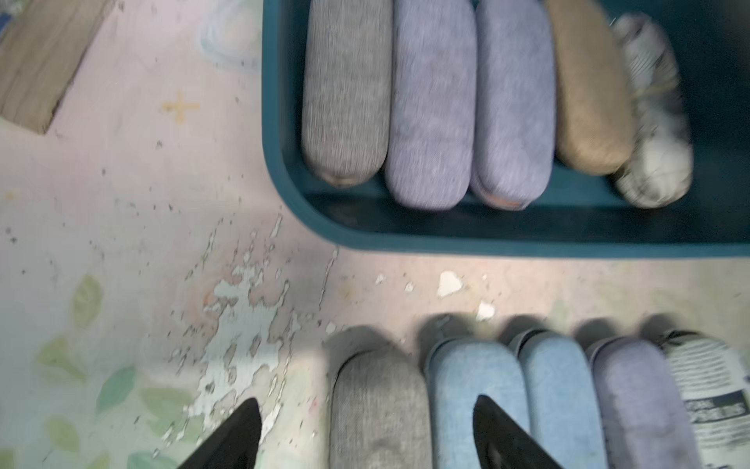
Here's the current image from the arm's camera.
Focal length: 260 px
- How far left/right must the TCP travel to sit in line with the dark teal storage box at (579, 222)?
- About 179 millimetres right.
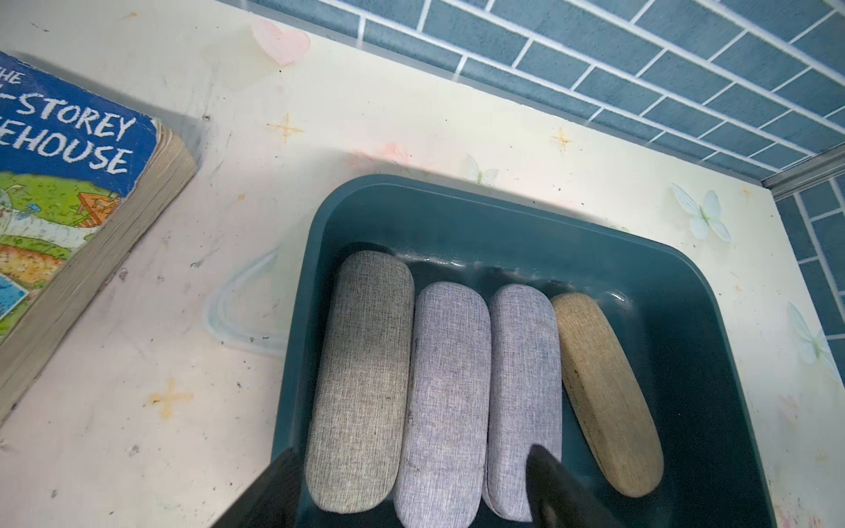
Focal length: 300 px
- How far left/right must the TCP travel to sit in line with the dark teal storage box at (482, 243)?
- About 59 millimetres right.
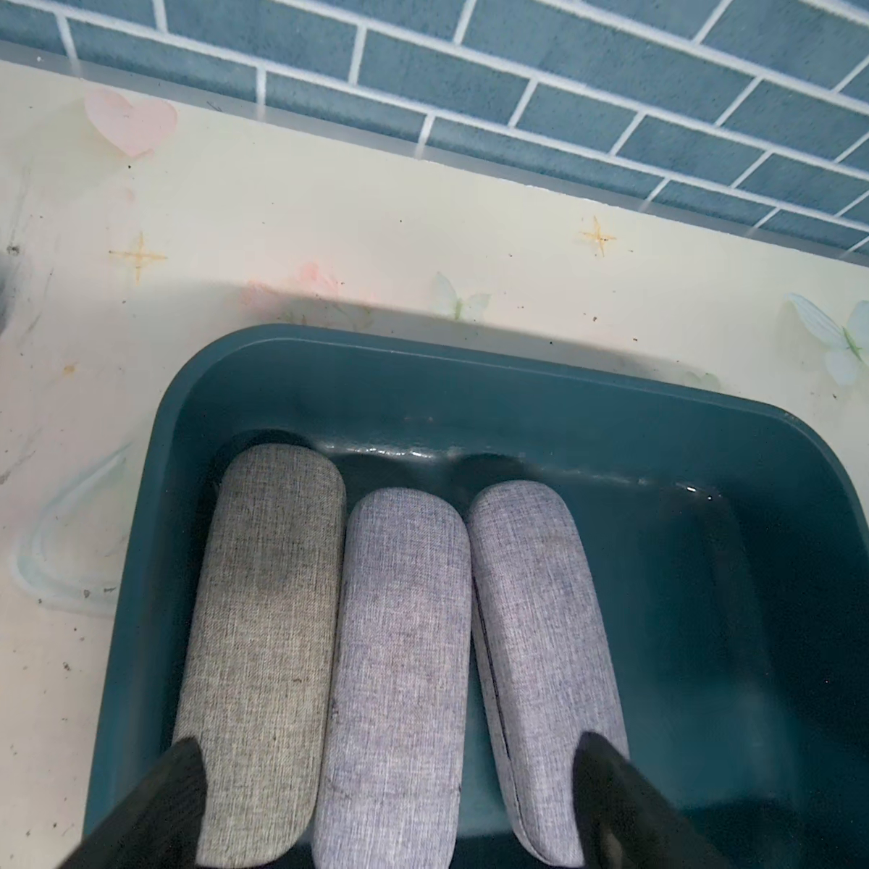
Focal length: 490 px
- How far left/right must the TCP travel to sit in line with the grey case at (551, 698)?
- About 70 millimetres right.
